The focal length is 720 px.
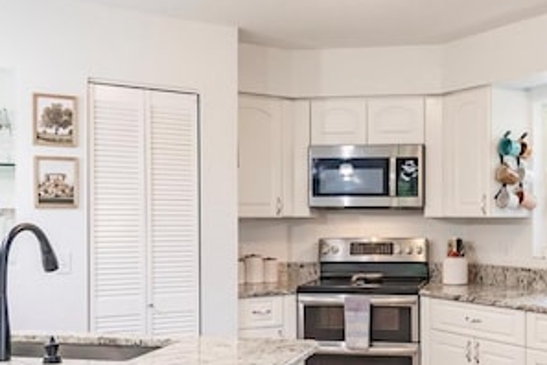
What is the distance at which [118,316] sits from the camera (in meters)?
3.96

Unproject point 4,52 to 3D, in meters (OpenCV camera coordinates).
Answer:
(-1.29, -0.62, 3.78)

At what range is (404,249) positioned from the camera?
15.9ft

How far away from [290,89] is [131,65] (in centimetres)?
117

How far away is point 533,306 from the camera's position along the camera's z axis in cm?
348

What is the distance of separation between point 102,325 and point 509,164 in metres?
2.50

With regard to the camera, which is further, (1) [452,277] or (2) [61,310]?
(1) [452,277]

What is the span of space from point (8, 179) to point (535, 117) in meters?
3.01

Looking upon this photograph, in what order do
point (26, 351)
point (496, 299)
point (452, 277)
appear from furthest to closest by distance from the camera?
point (452, 277) → point (496, 299) → point (26, 351)

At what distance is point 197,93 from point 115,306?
127cm

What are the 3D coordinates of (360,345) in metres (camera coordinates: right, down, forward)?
(0.52, 0.99, 4.28)

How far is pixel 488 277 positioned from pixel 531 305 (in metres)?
1.06

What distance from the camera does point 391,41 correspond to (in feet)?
15.0

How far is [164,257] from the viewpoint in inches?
161

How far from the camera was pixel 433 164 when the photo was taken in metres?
4.60

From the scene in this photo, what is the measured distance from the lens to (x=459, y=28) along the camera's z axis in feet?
13.8

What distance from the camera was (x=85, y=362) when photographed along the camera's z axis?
90.7 inches

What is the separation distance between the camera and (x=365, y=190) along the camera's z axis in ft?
15.3

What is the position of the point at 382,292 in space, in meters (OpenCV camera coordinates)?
(0.66, 0.67, 4.33)

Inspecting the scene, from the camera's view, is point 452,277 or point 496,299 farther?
point 452,277

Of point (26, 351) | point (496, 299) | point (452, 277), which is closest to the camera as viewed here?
point (26, 351)

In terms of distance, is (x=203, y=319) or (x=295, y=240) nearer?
(x=203, y=319)

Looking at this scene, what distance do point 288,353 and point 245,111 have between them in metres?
2.60
